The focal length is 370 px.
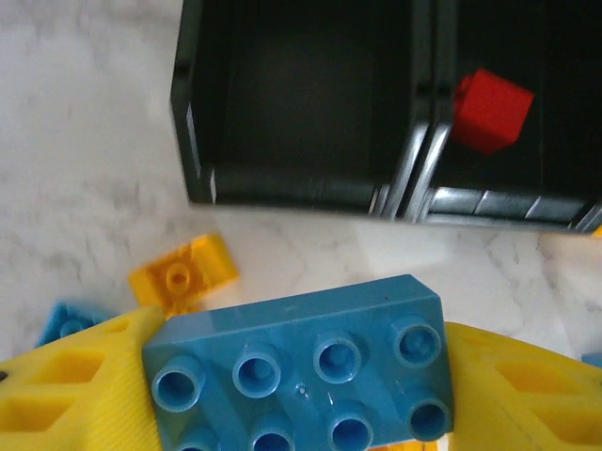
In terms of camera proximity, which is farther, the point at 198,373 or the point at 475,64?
the point at 475,64

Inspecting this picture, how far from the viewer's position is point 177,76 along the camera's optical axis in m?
0.168

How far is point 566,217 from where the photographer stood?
21.5 centimetres

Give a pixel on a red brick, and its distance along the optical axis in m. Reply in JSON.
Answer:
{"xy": [492, 110], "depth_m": 0.220}

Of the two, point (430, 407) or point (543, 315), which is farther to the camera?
point (543, 315)

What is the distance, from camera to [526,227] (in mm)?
221

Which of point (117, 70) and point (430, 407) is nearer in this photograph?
point (430, 407)

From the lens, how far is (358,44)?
0.256 meters

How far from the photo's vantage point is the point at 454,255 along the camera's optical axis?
0.807ft

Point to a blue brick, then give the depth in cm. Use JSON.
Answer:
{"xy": [293, 329], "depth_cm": 7.6}

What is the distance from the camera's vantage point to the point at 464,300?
243 millimetres

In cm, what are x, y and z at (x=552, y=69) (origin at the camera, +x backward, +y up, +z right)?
(-25.0, 10.6, 17.4)

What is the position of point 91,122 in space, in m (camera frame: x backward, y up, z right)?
(-0.243, 0.067, -0.138)

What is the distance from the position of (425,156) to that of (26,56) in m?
0.266

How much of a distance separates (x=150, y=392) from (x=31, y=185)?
0.720ft

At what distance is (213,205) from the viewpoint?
212mm

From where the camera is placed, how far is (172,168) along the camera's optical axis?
0.796 ft

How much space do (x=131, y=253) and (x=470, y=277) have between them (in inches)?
8.79
